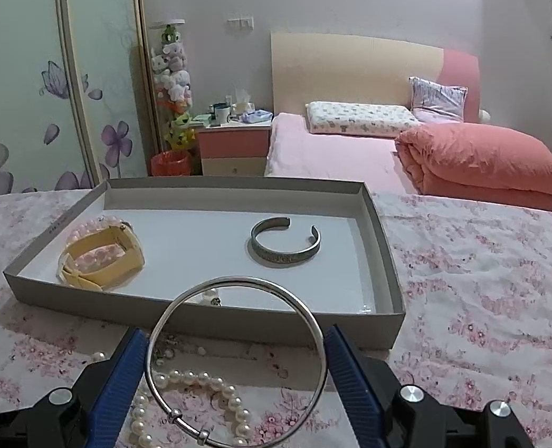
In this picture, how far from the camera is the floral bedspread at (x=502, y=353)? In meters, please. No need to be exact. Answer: 0.19m
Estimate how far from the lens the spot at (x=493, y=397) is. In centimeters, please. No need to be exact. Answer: 16cm
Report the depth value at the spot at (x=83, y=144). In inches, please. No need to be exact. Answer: 55in
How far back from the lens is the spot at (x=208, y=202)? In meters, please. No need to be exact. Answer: 0.37m
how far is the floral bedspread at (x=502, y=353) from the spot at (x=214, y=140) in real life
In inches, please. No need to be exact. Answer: 75in
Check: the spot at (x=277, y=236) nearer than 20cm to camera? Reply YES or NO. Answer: NO
